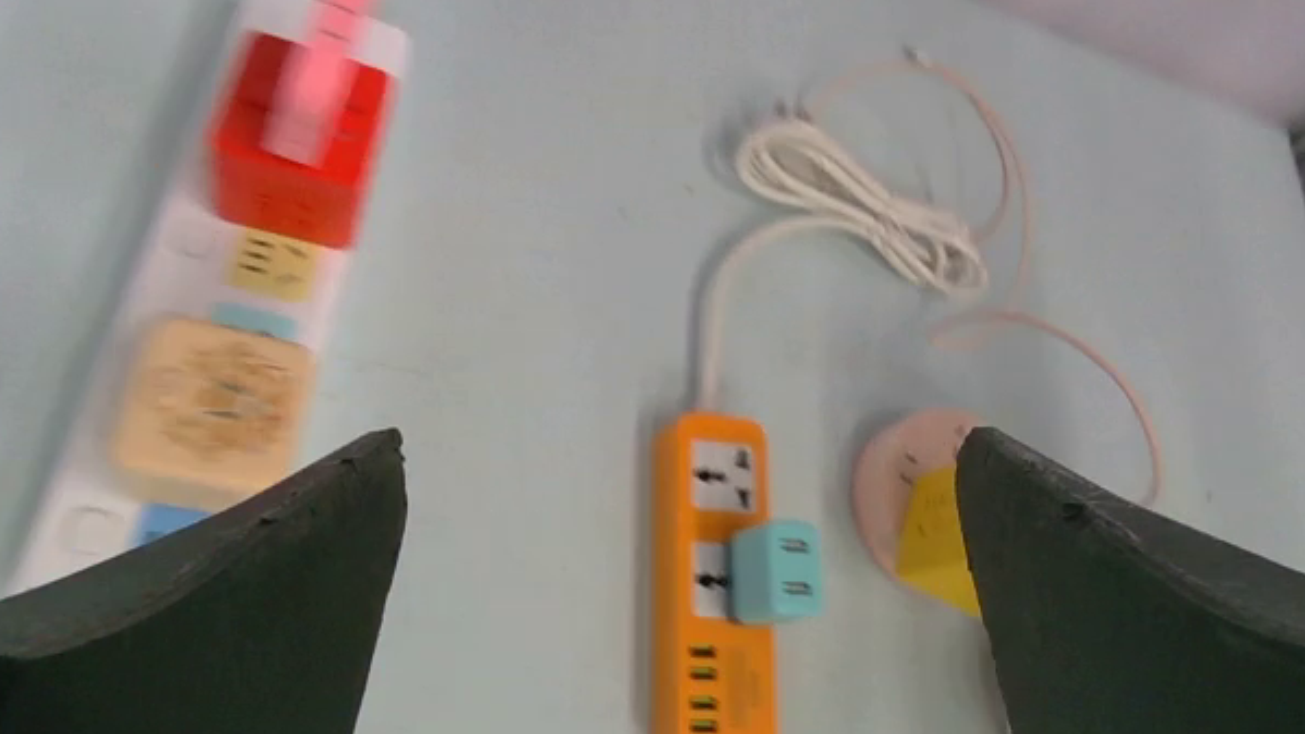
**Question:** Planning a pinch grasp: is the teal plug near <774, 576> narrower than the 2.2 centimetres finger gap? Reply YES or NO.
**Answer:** NO.

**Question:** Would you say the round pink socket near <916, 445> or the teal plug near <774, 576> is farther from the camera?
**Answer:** The round pink socket.

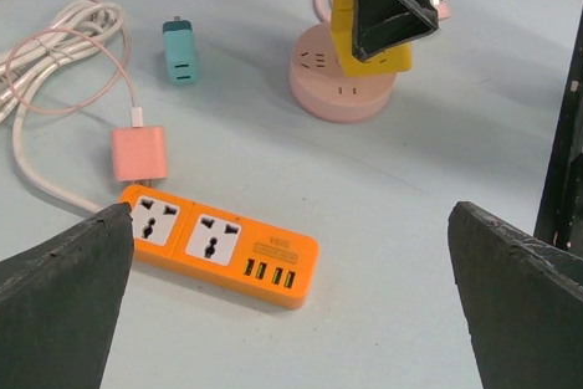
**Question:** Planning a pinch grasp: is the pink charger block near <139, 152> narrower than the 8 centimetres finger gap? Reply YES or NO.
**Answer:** YES.

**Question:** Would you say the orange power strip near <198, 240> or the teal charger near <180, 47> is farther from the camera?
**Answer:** The teal charger.

